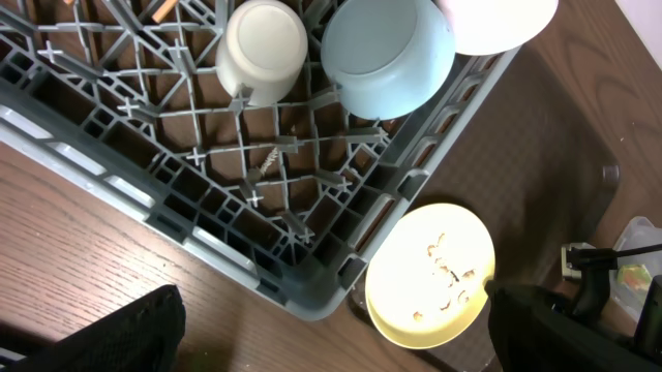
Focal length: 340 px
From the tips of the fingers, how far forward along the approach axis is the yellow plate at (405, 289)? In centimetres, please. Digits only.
25.0
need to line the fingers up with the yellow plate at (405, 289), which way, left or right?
right
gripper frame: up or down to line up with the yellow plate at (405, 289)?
down
